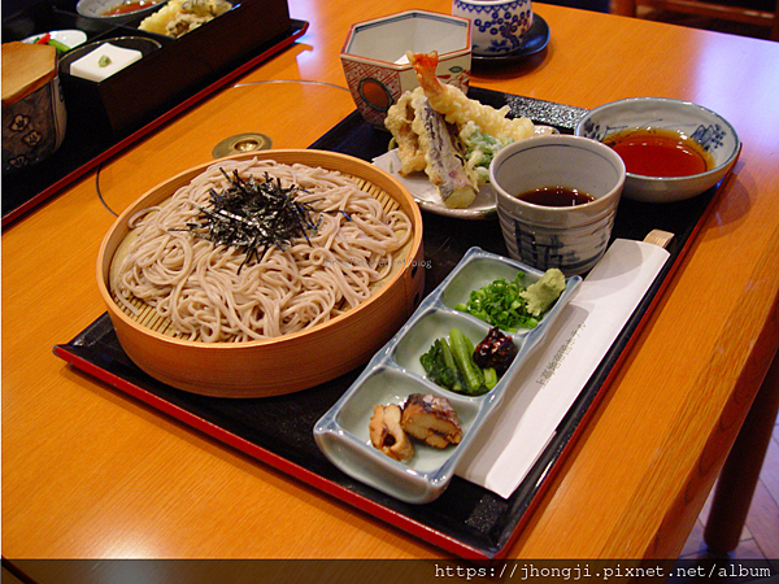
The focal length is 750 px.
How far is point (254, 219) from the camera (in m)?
0.515
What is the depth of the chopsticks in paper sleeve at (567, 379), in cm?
46.6
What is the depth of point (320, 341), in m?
0.468
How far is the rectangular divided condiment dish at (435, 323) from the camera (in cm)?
44.5
